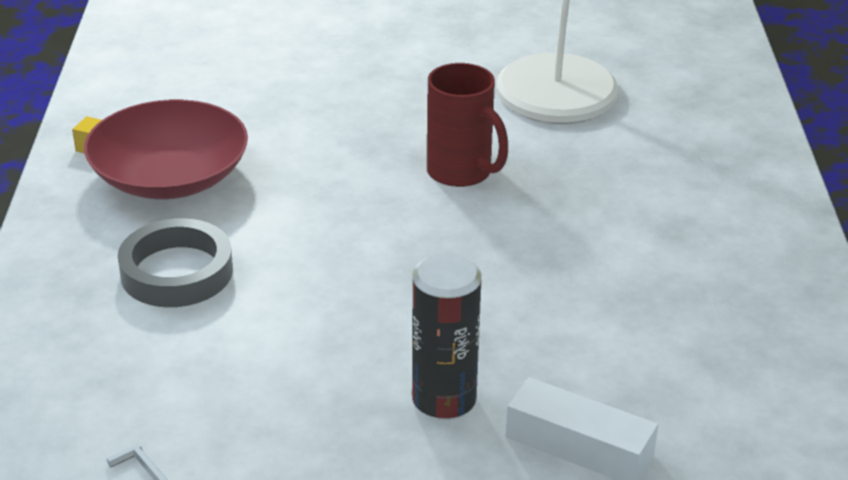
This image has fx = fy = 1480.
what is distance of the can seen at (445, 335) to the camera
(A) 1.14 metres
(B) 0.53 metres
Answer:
A
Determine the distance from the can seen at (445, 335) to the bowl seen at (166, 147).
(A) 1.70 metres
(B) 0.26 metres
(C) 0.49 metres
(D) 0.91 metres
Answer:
C
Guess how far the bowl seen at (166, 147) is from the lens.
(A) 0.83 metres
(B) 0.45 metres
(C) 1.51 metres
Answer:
C
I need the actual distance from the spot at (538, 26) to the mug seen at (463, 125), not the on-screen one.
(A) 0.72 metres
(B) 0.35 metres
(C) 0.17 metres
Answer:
B
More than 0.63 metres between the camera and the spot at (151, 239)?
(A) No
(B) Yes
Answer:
B
